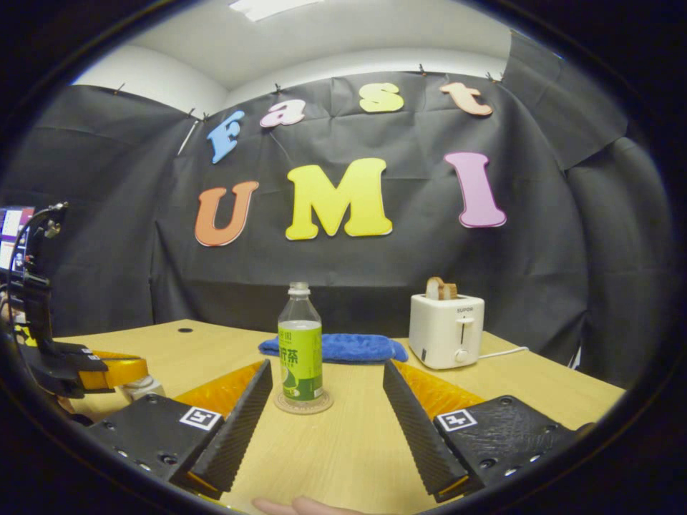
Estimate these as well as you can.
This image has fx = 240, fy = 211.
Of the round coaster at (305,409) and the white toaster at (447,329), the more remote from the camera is the white toaster.
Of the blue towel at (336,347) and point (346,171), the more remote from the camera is point (346,171).
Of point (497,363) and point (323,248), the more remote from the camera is point (323,248).
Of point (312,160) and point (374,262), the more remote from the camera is point (312,160).
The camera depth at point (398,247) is 0.677 m.
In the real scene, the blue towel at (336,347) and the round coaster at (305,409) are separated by 0.265 m, point to point.
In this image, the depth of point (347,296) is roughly 0.694 m.
